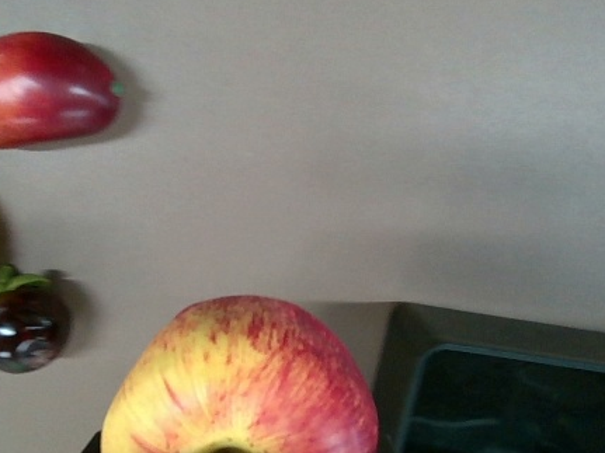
How much more distant than the apple at column 242, row 403 is the small dark fruit at column 23, row 330? Reply in plain English.
Answer:
Roughly 219 mm.
How far is the spot at pixel column 129, row 243 from me, looking through this camera? Reply in plain English.
Answer:
Roughly 379 mm.
Depth of the spot at pixel column 167, row 183 from the viewer? Reply in plain English.
Answer:
The spot at pixel column 167, row 183 sits about 374 mm away.
The spot at pixel column 452, row 417 is less than 800 mm from camera, true? Answer yes or no.
Answer:
Yes.
Work out how far the spot at pixel column 470, row 126 is from the camera's viewpoint. Reply in plain English.
Answer:
Roughly 381 mm from the viewpoint.
